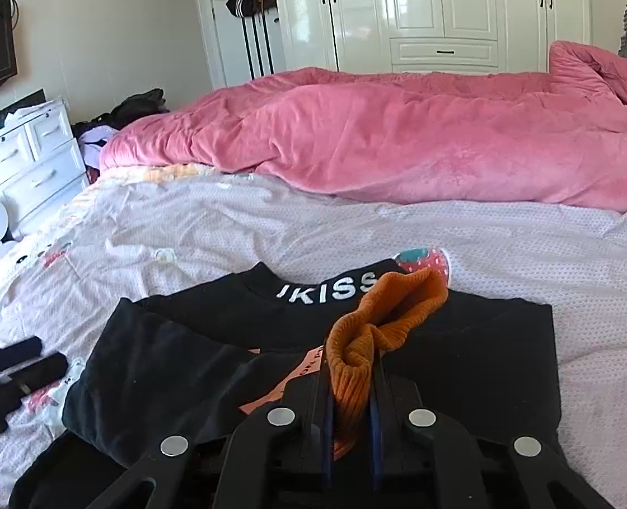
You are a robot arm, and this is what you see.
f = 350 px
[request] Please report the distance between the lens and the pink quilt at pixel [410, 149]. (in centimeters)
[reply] It's 39.6 centimeters away.
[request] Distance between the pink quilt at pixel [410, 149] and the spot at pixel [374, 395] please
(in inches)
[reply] ~14.5 inches
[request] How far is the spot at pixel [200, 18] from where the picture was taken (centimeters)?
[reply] It's roughly 270.2 centimeters from the lens.
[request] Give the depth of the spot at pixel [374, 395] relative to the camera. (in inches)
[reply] 3.3 inches from the camera.
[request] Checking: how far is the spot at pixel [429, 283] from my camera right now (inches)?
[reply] 4.7 inches, roughly.
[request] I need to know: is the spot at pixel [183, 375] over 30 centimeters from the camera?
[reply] No
